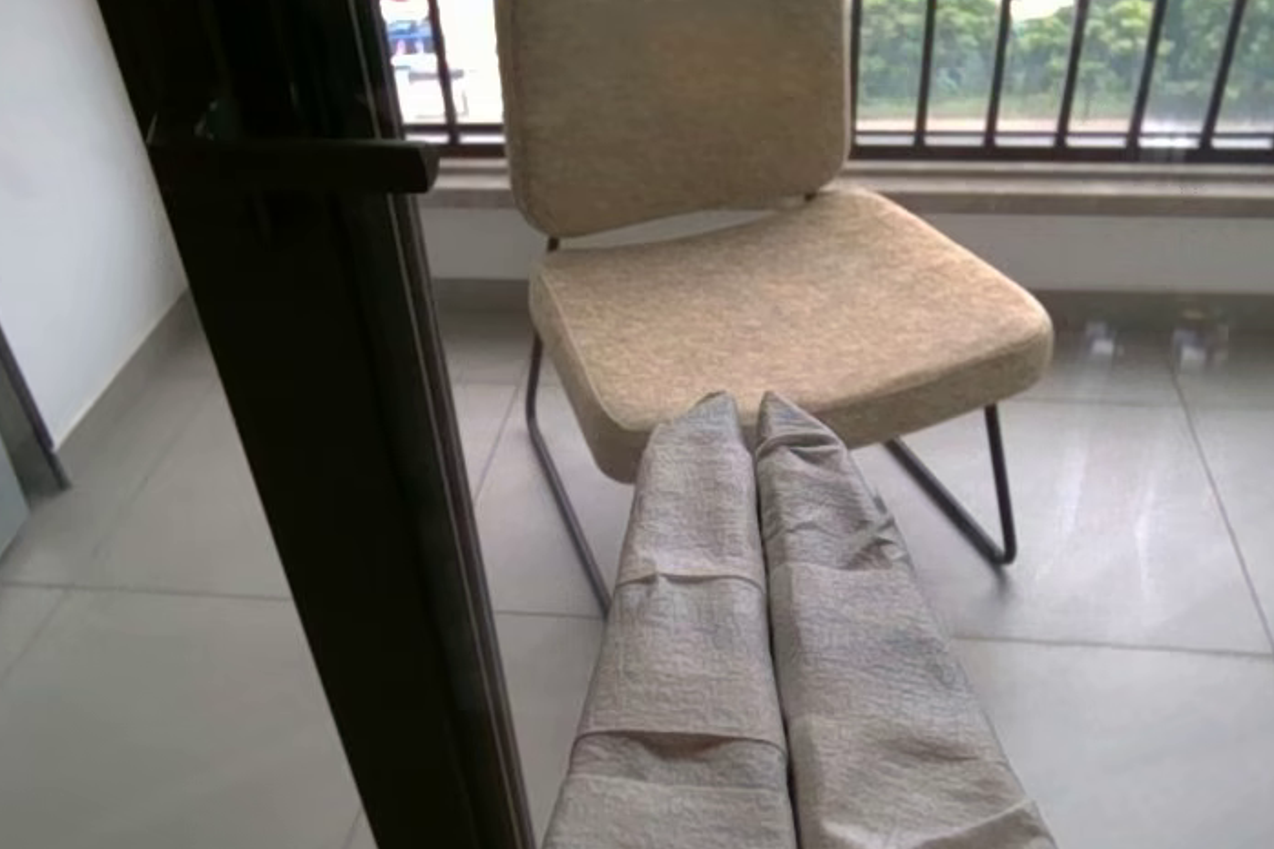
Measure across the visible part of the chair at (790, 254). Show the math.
Real size ≈ 58.7 cm
Edges: (531, 290), (945, 233)
Size in the image = √((945 − 531)² + (290 − 233)²) = 418 px
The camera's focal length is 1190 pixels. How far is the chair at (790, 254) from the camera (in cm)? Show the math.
Depth = focal length × real size / size in the image = 1190 × 58.7 / 418 = 167.1 cm
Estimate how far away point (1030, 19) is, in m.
1.935
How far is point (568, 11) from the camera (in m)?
1.532
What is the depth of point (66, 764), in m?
1.524
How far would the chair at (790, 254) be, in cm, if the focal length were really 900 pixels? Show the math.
Depth = focal length × real size / size in the image = 900 × 58.7 / 418 = 126.4 cm
